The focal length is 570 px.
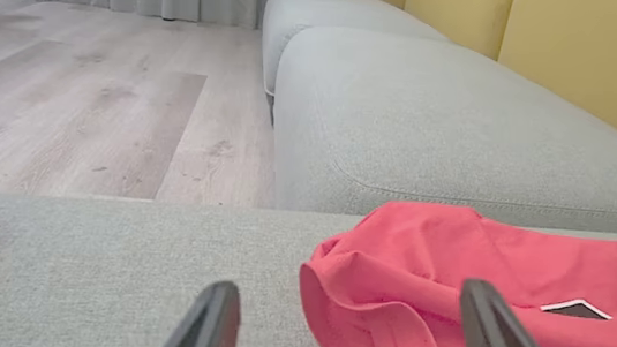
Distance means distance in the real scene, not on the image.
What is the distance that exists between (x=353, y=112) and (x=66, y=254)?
0.52 m

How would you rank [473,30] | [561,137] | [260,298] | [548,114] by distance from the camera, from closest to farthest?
[260,298], [561,137], [548,114], [473,30]

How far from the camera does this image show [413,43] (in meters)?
1.38

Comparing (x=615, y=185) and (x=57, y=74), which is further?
(x=57, y=74)

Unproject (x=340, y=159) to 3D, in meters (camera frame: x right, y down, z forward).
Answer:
(0.038, -0.015, 0.665)

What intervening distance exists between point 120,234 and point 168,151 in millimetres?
1190

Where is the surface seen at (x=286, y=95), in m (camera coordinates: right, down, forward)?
(-0.043, -0.157, 1.191)

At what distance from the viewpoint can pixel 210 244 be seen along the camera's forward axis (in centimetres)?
34.7

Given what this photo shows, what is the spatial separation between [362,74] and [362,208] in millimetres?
424

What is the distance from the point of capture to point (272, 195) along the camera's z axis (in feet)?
4.35

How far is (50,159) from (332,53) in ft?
2.34

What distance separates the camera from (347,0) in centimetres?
220.2

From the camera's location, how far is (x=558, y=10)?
52.33 inches

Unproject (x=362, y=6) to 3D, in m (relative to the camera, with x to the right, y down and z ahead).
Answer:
(0.201, -0.604, 2.151)

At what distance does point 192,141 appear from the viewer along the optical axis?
1599mm

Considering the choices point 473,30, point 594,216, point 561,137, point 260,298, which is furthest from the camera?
point 473,30

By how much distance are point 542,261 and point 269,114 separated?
1.65m

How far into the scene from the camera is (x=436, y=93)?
2.881 feet

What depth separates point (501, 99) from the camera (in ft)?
2.98

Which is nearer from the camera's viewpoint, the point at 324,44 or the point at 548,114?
the point at 548,114

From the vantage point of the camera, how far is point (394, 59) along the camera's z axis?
3.728 ft

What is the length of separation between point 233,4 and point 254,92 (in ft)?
5.17
